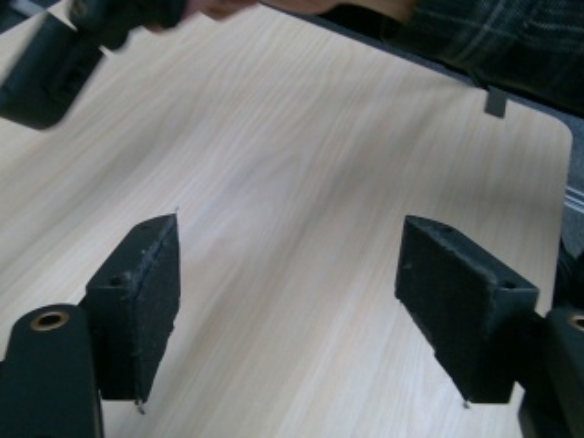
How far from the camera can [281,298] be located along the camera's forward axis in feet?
0.97

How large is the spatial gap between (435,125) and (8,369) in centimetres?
43.9

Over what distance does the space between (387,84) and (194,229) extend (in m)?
0.28

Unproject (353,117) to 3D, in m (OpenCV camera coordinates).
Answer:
(0.062, -0.105, 0.418)

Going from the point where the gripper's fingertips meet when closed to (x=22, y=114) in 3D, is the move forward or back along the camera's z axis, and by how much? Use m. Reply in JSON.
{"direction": "forward", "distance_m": 0.019}

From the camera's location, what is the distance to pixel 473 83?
0.48 metres

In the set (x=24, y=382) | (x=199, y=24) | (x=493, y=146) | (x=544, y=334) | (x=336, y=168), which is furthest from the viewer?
(x=199, y=24)

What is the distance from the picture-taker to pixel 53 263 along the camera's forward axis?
279 mm

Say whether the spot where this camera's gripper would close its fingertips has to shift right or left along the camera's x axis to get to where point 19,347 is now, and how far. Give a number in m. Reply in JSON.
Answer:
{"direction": "left", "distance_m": 0.039}

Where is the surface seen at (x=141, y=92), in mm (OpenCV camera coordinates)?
(-155, -130, 393)

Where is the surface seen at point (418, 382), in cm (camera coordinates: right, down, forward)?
(8.6, 11.1, 27.8)

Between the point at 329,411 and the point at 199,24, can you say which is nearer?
the point at 329,411

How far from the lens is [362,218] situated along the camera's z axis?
34.7 centimetres

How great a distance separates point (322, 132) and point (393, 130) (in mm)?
75

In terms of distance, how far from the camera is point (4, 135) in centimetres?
33.6

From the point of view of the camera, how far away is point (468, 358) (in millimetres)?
79

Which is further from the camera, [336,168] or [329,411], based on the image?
[336,168]

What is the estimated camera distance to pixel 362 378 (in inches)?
10.73

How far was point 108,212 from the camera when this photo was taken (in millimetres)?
310

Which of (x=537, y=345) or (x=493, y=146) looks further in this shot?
(x=493, y=146)

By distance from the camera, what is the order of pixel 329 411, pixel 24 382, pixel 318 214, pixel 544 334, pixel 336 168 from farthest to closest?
pixel 336 168
pixel 318 214
pixel 329 411
pixel 544 334
pixel 24 382

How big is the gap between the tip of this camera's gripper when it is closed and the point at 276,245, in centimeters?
20.6

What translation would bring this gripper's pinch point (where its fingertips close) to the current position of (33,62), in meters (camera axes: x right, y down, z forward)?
(-0.088, -0.062, 0.015)

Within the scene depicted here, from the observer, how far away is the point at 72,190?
316 millimetres

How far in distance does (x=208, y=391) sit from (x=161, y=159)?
0.20m

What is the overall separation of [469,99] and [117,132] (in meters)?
0.38

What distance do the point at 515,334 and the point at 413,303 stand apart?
0.087ft
